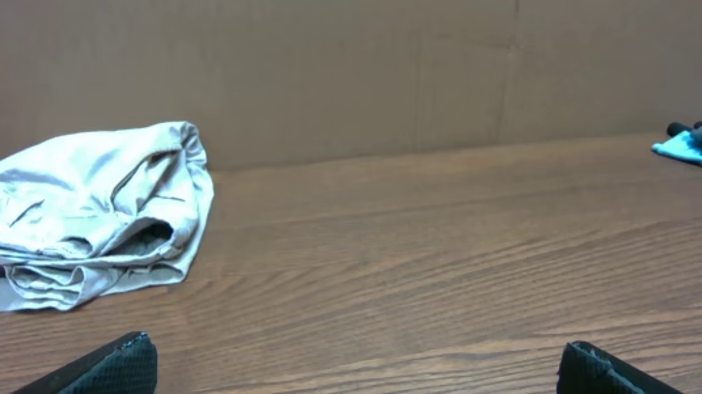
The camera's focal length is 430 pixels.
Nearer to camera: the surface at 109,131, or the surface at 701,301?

The surface at 701,301, by the look of it.

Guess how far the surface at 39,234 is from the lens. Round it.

The depth is 39 cm.

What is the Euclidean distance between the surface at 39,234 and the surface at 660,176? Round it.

About 73 cm apart.

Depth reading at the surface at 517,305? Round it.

About 35 cm from the camera.

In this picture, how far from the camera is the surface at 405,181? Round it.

Roughly 56 cm from the viewpoint.

